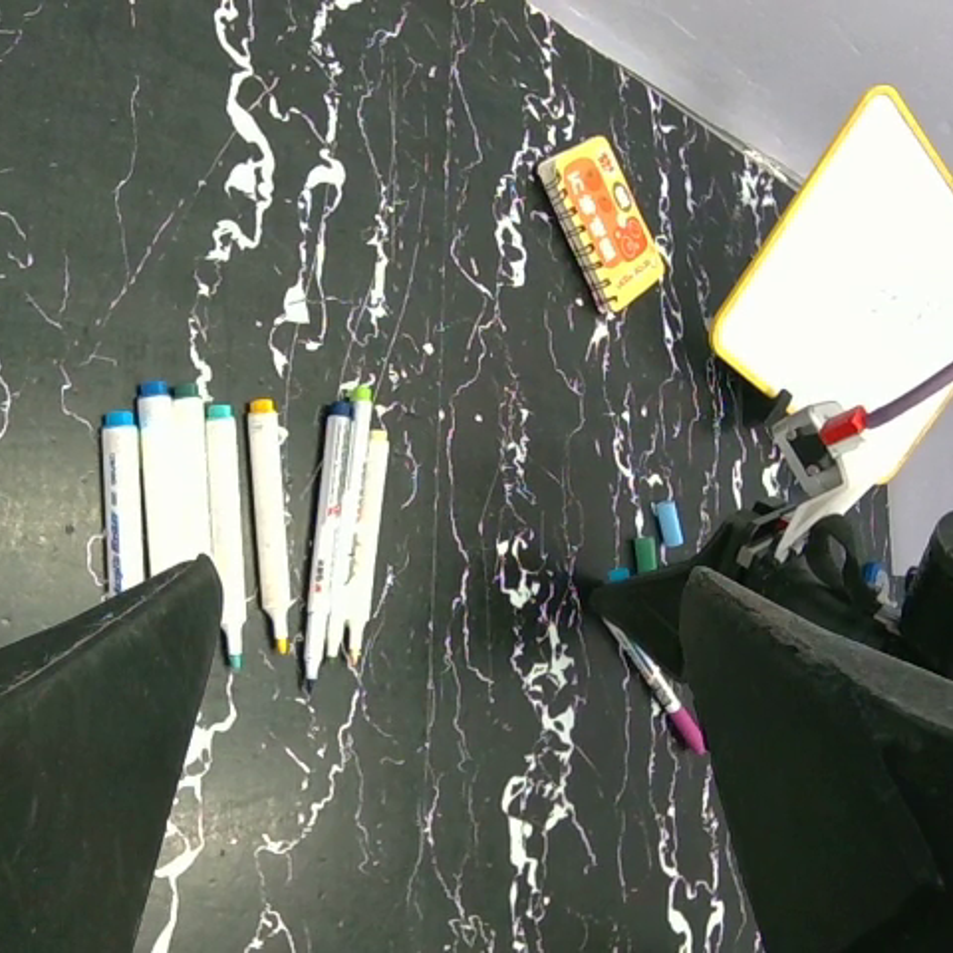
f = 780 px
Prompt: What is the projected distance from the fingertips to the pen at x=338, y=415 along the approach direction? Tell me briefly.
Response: I'd say 17.9 centimeters.

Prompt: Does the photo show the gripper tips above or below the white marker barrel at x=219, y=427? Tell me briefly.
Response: In the photo, the gripper tips are below the white marker barrel at x=219, y=427.

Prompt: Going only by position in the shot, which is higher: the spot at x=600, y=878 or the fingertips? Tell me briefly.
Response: In the shot, the fingertips appear higher than the spot at x=600, y=878.

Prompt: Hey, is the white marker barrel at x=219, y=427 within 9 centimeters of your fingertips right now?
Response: No.

